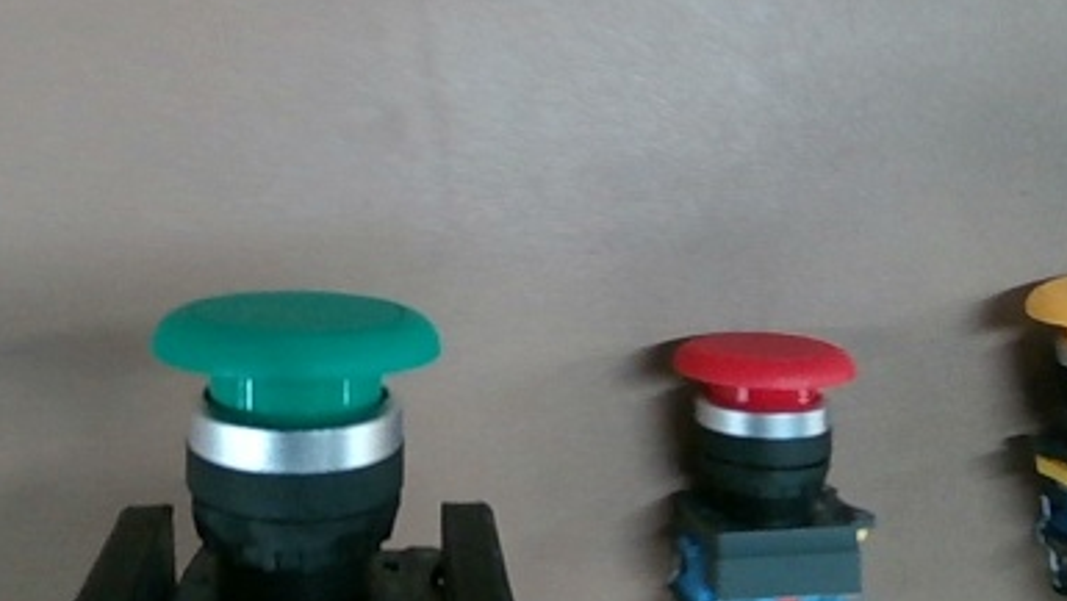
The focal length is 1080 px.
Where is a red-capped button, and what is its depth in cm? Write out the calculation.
Pixel: (746, 372)
Edges: (677, 372), (854, 372)
Span in the image = 854 - 677 = 177 px
Real span ~ 3.7 cm
Distance = focal length * real span / span in the image = 1080 * 3.7 / 177 = 22.6 cm
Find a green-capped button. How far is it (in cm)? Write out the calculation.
Pixel: (292, 358)
Edges: (164, 360), (428, 360)
Span in the image = 428 - 164 = 264 px
Real span ~ 3.4 cm
Distance = focal length * real span / span in the image = 1080 * 3.4 / 264 = 13.9 cm
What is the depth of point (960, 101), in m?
0.264
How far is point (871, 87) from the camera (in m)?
0.263
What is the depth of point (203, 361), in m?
0.137
